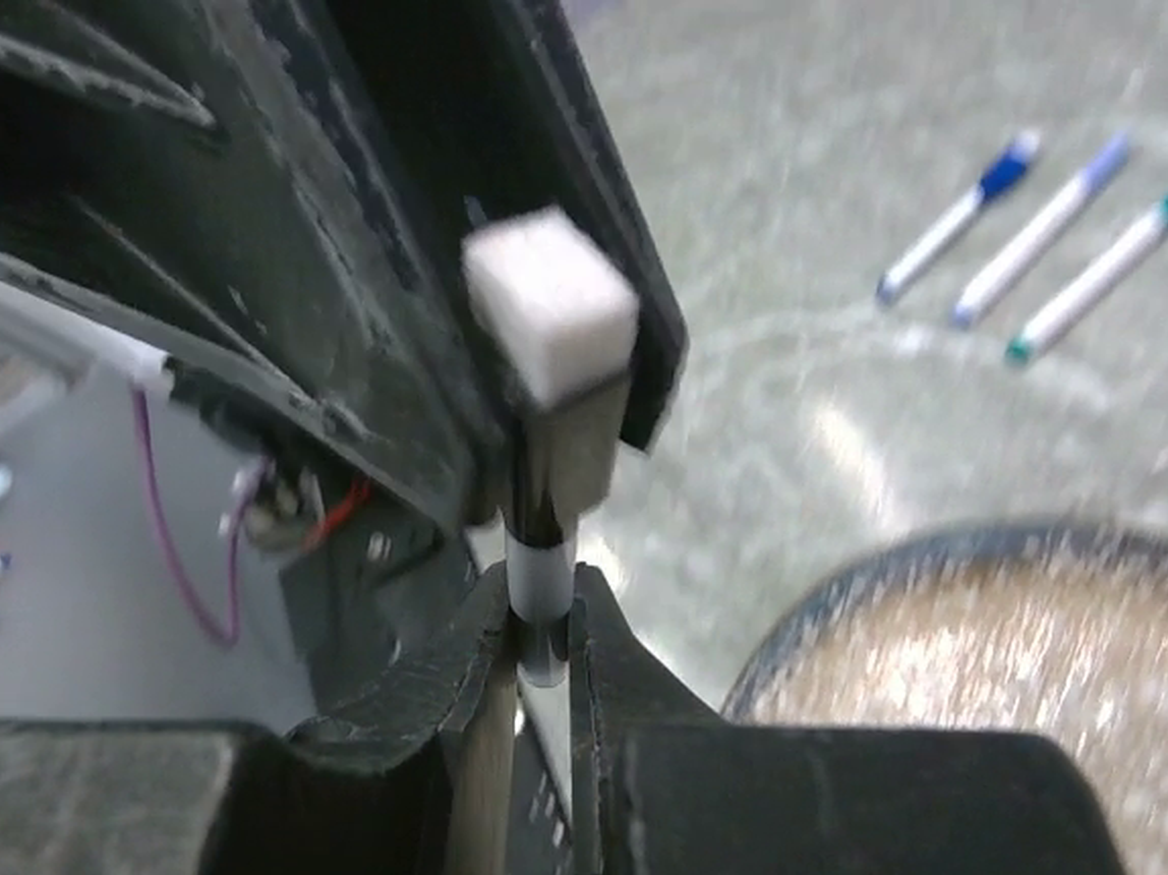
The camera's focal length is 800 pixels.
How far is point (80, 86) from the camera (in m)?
0.072
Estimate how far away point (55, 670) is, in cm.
56.9
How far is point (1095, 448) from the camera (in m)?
0.354
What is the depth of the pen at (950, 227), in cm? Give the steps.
Real size ≈ 12.4 cm
Edges: (880, 300), (1039, 137)
Apparent size = sqrt((1039 - 880)^2 + (300 - 137)^2) = 228 px
Depth = focal length * real size / apparent size = 800 * 12.4 / 228 = 43.5 cm
